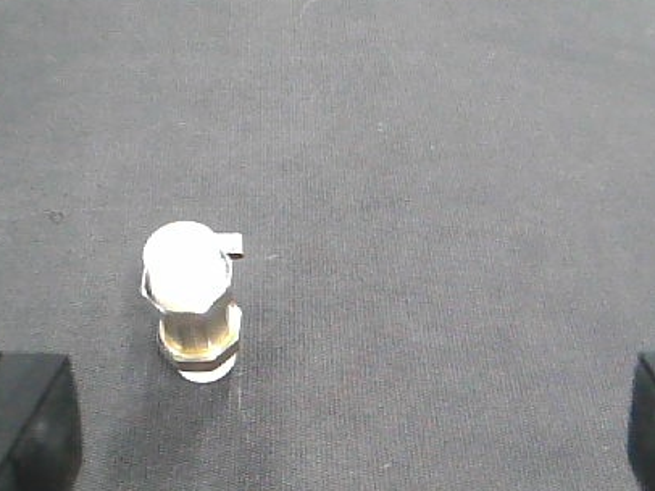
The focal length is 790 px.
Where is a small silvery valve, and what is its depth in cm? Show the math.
Location: (189, 268)
Edges: (148, 300), (234, 303)
Size in pixels = √((234 − 148)² + (303 − 300)²) = 86 px
Real size ≈ 4.1 cm
Distance from the camera = focal length × real size ÷ size in pixels = 790 × 4.1 ÷ 86 = 37.7 cm
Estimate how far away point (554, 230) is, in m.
0.50
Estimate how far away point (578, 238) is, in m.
0.49
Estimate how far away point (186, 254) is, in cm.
35.8
